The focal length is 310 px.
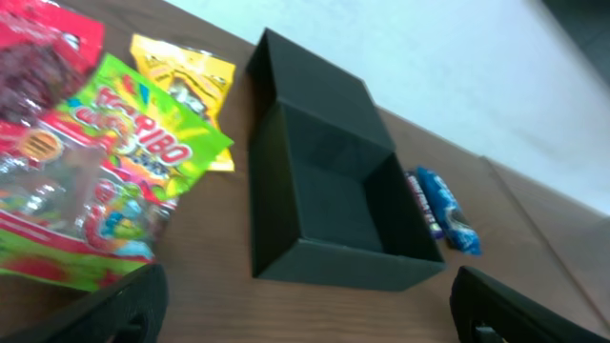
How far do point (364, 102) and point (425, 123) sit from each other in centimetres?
46.0

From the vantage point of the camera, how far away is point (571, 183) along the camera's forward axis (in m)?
1.310

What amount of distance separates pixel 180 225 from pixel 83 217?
8.2 centimetres

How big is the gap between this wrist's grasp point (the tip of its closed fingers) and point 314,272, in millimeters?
208

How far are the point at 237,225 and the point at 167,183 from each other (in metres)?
0.086

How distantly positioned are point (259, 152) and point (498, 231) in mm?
620

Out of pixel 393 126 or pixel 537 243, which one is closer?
pixel 393 126

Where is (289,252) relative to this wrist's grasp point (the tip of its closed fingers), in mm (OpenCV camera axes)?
(-14, 32, 157)

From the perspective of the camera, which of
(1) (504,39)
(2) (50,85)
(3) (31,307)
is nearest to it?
(3) (31,307)

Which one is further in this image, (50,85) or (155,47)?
(155,47)

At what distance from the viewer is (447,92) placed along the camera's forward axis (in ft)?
2.690

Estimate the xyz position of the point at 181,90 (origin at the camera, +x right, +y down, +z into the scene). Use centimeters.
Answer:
(-13.3, -8.7, 32.6)

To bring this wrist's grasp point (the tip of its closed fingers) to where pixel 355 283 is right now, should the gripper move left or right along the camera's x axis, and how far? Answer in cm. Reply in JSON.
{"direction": "right", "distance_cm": 5.4}

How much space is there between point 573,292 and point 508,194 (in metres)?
0.303

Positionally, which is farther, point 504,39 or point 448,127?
point 448,127

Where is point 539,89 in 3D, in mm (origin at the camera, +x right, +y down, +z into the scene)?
(667, -237, 877)

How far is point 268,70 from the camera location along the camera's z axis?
1.347 feet

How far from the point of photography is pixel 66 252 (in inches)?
7.76

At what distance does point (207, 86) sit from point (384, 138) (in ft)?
0.817

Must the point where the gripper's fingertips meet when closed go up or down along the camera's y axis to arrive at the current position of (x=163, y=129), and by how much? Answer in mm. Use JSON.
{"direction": "up", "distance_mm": 72}

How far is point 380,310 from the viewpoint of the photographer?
35.2 centimetres

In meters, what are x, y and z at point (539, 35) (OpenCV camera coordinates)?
(0.569, -0.334, 0.749)

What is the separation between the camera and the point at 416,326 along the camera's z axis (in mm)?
369

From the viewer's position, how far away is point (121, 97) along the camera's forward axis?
0.276m

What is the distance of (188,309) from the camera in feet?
0.785

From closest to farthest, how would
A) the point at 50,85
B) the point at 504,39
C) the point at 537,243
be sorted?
1. the point at 50,85
2. the point at 504,39
3. the point at 537,243

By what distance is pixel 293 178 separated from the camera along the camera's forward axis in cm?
27.7
